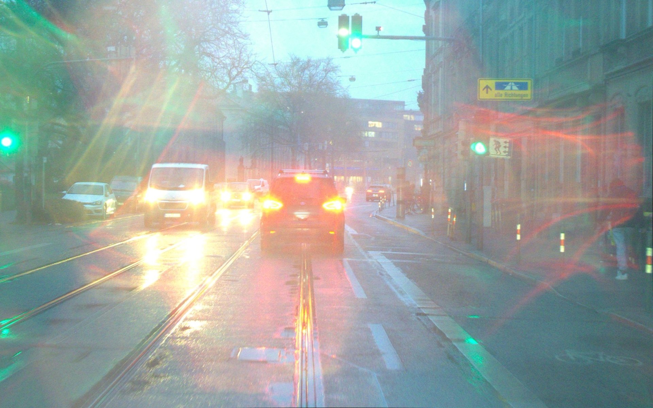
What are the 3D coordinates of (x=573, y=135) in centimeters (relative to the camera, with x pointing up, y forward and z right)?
(154, 2829, 605)

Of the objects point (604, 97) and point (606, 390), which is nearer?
point (606, 390)

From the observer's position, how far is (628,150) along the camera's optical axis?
1004 inches

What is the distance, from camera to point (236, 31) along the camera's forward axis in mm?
55737

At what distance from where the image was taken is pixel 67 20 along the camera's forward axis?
48533 mm

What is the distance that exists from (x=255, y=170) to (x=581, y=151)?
908 cm

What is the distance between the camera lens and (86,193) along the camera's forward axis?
151 ft

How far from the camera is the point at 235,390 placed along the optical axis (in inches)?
341

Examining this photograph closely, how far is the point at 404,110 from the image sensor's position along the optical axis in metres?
28.9

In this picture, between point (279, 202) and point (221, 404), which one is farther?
point (279, 202)

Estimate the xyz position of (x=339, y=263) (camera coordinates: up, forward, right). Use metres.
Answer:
(-1.32, 24.50, 0.32)

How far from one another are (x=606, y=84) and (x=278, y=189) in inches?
307

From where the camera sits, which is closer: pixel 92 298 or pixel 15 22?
pixel 92 298

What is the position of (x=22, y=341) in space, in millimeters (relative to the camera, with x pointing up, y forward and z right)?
(-1304, 10827, -2801)

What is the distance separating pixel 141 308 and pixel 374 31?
16.1 m

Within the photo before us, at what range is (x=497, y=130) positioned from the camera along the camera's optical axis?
3432 cm

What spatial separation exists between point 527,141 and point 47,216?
15.9 metres

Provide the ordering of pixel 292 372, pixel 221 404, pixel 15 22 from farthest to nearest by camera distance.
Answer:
pixel 15 22 > pixel 292 372 > pixel 221 404

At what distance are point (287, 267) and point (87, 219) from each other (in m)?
21.6

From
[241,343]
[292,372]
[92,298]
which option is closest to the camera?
[292,372]

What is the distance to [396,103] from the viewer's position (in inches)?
1138

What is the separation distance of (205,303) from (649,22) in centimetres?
1307

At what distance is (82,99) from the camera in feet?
152
